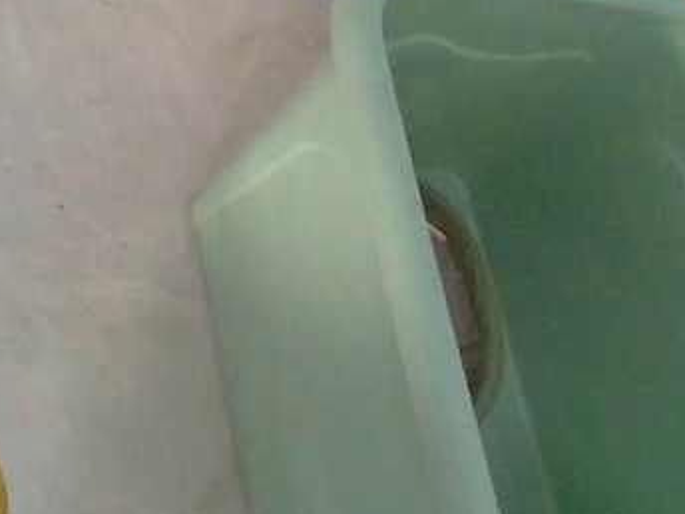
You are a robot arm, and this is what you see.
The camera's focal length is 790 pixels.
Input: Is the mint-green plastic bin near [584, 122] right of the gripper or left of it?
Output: right
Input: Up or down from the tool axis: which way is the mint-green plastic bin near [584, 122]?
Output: down
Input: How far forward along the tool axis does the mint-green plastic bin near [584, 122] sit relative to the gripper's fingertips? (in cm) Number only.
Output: 35
